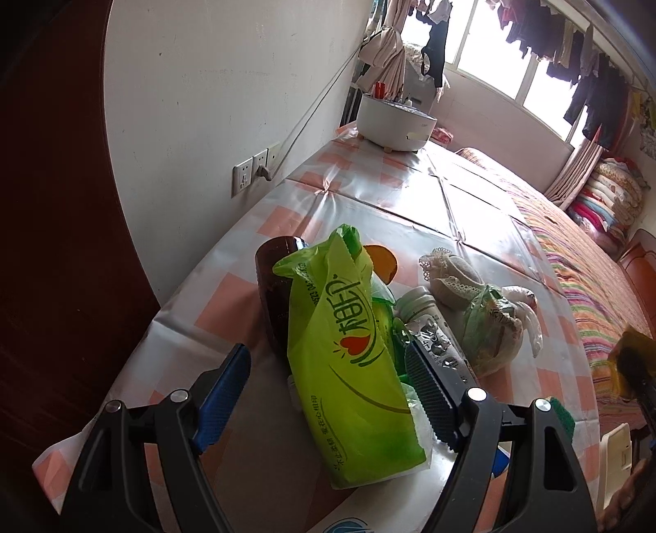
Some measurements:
depth at the white bottle at (x=418, y=303):
19 centimetres.
the spot at (x=282, y=318) distance from viewpoint:
15 centimetres.
line length the spot at (x=349, y=317) to the green tissue pack at (x=348, y=368):
2 centimetres.
the spot at (x=349, y=317) depth from viewpoint:
10 centimetres.
depth reading for the orange cap at (x=383, y=262):
20 centimetres.
camera depth of the knotted plastic bag at (x=499, y=327):
16 centimetres.
the green tissue pack at (x=348, y=368) camera depth:
9 centimetres.
the brown bottle at (x=278, y=287) camera depth:
16 centimetres.
